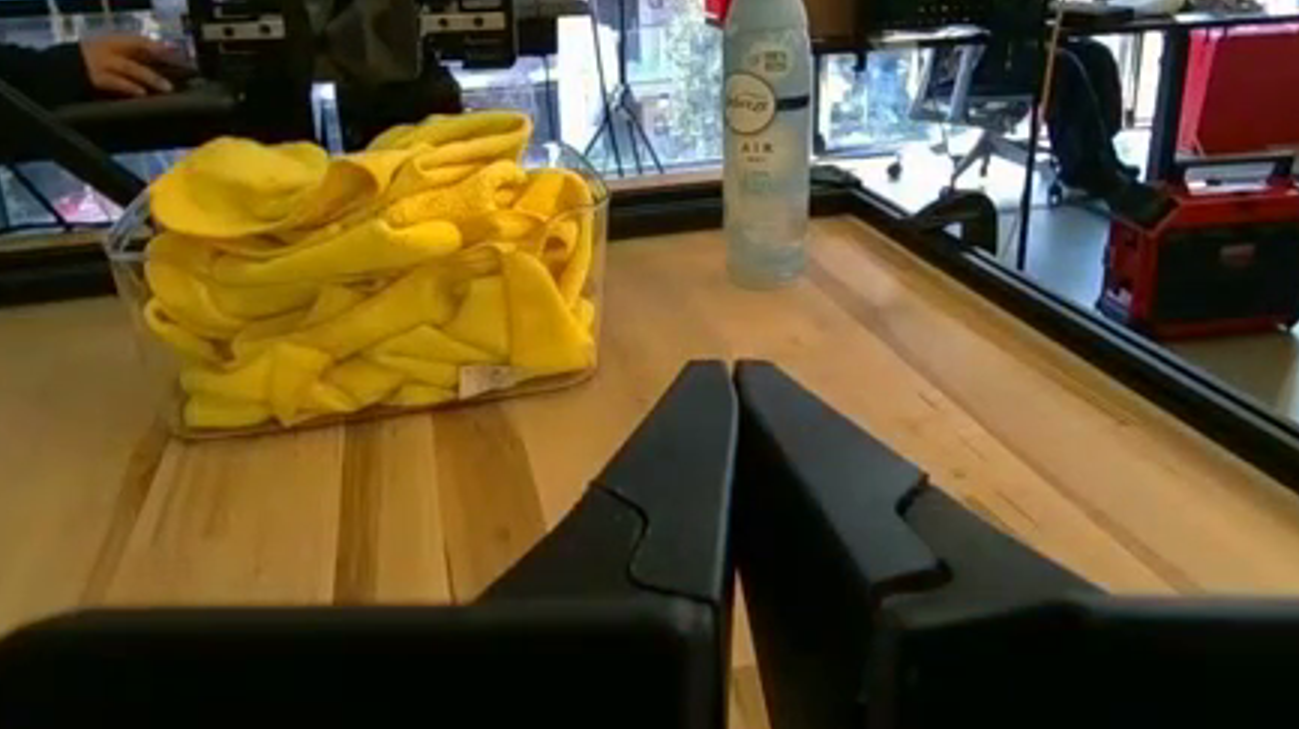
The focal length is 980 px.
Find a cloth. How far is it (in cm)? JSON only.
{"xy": [367, 277], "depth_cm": 48.6}
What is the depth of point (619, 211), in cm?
80.6
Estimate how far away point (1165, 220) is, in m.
2.429
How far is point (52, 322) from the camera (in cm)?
66.0
